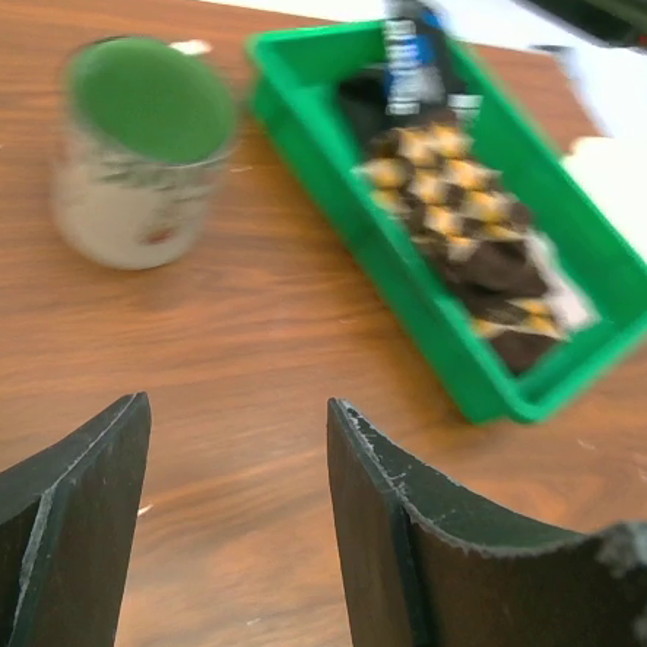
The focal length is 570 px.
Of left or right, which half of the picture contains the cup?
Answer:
Left.
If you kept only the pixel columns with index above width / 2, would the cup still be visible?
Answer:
No.
